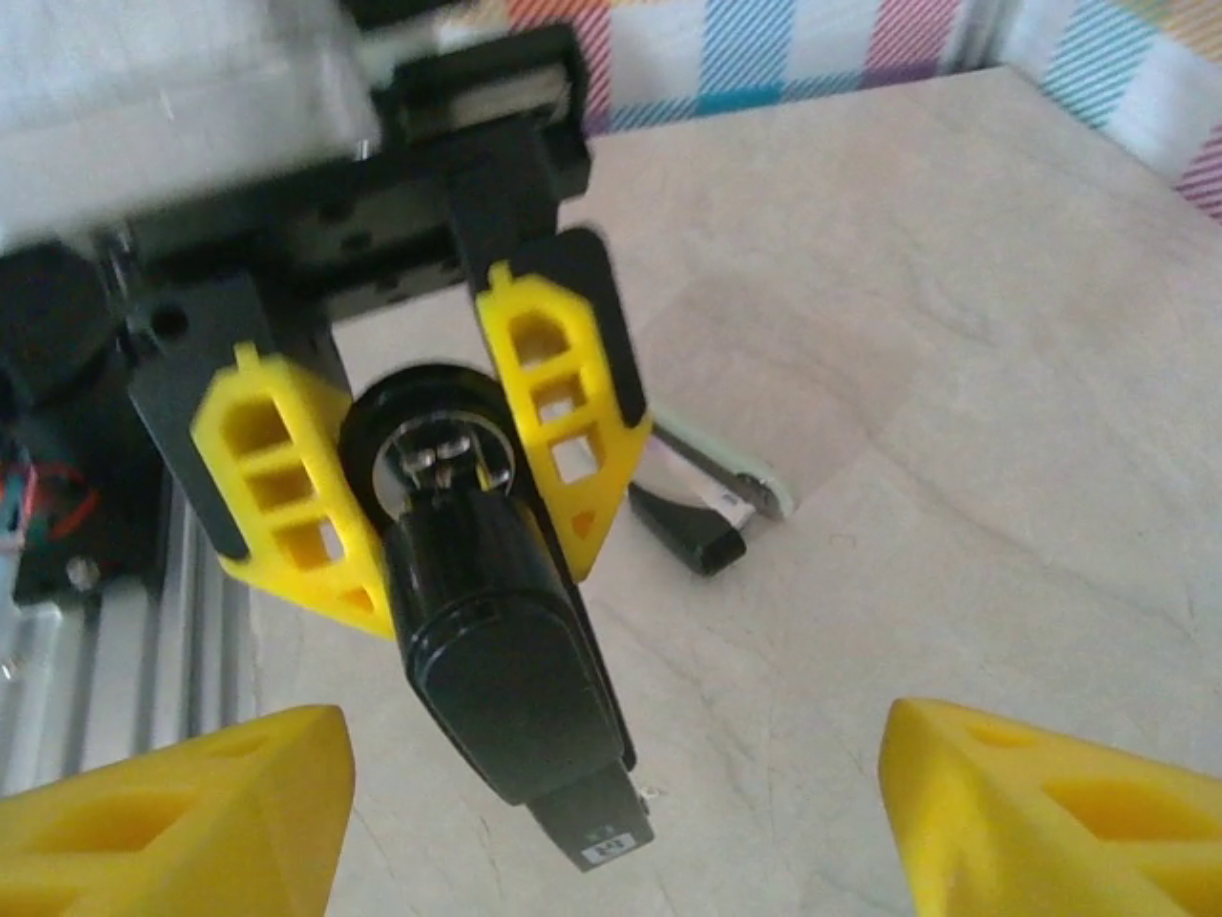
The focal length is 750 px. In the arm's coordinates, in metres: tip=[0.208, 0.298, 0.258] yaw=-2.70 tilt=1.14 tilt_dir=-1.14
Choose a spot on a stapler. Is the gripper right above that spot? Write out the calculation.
Stapler: pixel (506, 669)
Going straight down, the gripper lands: below the picture
Gap right in the picture ≈ -0.016 m
Gap up in the picture ≈ 0.016 m
Picture right, in the arm's axes = (cos(yaw), sin(yaw)) = (cos(-2.70), sin(-2.70)) = (-0.904, -0.427)
Picture up, in the arm's axes = (-sin(yaw), cos(yaw)) = (0.427, -0.904)
Move = gap right × picture right + gap up × picture up = -0.016 × (-0.904, -0.427) + 0.016 × (0.427, -0.904) = (0.021, -0.008) m
Target = tip + move = (0.208, 0.298) + (0.021, -0.008) = (0.229, 0.290) m
Length of the move = √(0.021² + (-0.008)²) = 0.022 m
Lined up (within 0.02 m)? 0.022 ≥ 0.02, so no
